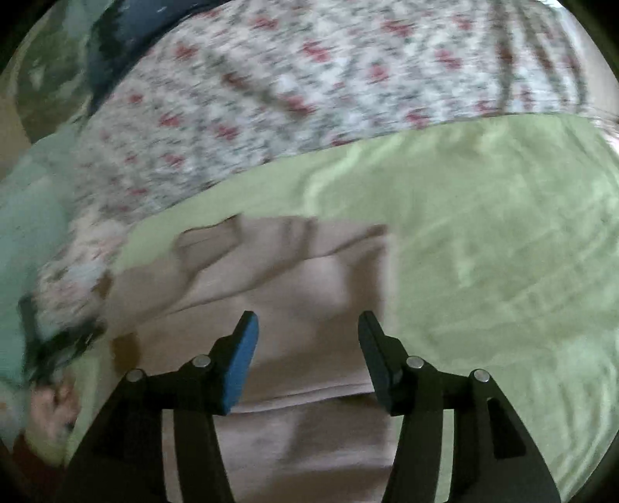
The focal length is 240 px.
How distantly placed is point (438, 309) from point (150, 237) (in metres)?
0.553

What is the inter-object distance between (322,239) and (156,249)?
365 mm

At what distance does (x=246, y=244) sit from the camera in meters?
0.314

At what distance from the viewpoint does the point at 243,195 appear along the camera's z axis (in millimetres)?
390

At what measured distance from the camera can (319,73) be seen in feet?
0.940

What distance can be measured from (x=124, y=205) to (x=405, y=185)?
696 millimetres

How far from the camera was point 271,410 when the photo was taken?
17.4 cm

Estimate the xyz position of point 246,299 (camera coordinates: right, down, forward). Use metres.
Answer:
(-0.071, 0.051, 0.271)

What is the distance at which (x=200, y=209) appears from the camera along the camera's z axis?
422 mm

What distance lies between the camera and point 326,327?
214 mm

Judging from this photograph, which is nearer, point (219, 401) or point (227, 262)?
point (219, 401)

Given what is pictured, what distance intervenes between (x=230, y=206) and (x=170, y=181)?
0.712 ft

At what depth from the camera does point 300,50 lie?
0.859ft

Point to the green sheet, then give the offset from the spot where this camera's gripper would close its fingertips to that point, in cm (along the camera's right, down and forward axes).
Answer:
(483, 231), offset (17.4, -6.0, 6.0)

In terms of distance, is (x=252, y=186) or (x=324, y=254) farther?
(x=252, y=186)

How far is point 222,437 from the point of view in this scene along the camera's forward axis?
0.170 metres

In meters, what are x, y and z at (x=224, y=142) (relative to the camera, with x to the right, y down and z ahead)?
(-0.155, -0.212, 0.393)

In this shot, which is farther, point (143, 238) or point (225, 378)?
point (143, 238)
